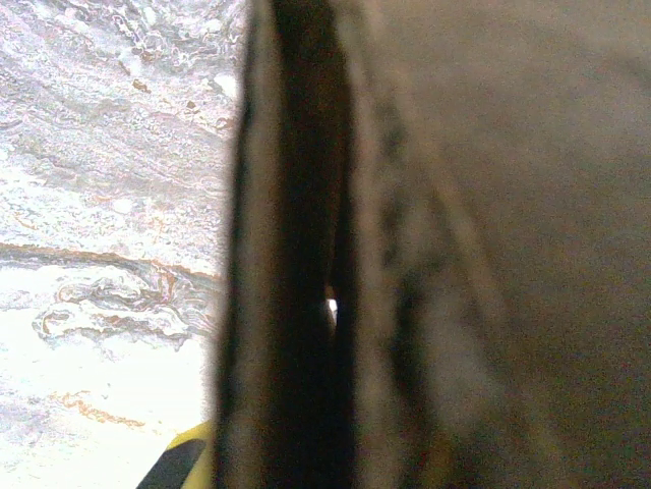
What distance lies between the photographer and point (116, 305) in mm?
292

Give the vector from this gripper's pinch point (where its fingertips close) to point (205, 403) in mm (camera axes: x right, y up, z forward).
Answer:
(-103, -95, 232)

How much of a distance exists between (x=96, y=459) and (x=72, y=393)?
0.061m

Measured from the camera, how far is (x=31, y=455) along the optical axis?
11.85 inches

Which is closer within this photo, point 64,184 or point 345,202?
point 345,202

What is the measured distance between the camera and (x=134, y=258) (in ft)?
0.947

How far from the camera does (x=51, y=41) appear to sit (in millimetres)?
250

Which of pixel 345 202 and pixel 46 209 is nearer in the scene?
pixel 345 202

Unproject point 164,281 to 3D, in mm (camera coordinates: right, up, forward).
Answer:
(-124, -27, 297)

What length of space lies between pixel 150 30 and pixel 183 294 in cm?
18.4

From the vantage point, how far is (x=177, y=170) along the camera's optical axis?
0.928 ft

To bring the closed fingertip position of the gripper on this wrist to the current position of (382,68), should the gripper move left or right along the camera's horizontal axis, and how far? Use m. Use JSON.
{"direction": "right", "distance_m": 0.023}

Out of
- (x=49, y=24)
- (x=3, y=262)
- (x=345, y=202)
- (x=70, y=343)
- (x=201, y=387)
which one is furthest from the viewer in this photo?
(x=201, y=387)

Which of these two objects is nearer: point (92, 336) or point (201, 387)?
point (92, 336)

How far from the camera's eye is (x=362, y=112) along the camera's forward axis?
183 millimetres

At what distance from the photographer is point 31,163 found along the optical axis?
0.858 ft

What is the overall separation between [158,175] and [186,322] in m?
0.112

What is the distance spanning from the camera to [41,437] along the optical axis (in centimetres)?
30.0

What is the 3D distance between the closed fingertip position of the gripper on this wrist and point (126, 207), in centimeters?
24.5

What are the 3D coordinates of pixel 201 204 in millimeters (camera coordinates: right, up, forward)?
(-94, 30, 291)

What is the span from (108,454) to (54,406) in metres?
0.057

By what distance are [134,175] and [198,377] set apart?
16.3 centimetres

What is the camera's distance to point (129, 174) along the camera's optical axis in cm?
27.6

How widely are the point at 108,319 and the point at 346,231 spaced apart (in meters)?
0.222

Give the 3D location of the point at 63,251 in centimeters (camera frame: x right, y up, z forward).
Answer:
(-18.7, -0.4, 27.7)

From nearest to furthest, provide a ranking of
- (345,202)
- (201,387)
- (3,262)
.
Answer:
1. (345,202)
2. (3,262)
3. (201,387)

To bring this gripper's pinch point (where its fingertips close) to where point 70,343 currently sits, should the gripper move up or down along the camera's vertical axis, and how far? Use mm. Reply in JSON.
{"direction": "down", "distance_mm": 37}
